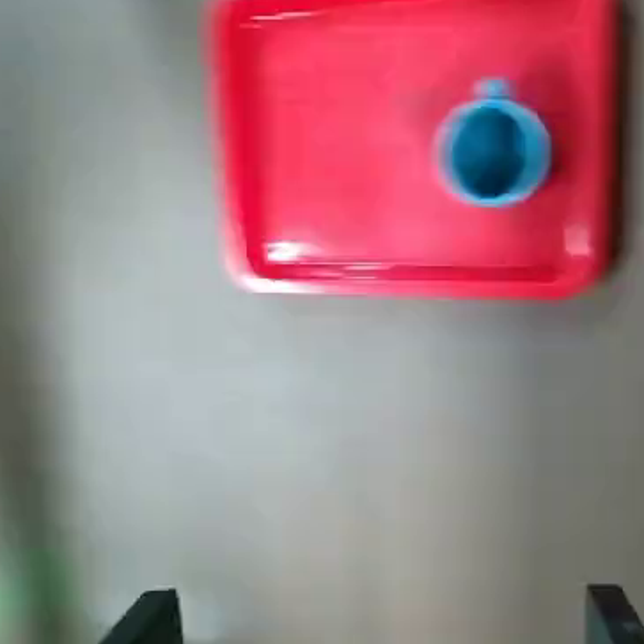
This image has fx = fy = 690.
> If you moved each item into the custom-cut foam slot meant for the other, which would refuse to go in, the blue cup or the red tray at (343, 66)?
the red tray
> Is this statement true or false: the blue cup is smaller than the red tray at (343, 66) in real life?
true
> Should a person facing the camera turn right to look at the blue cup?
no
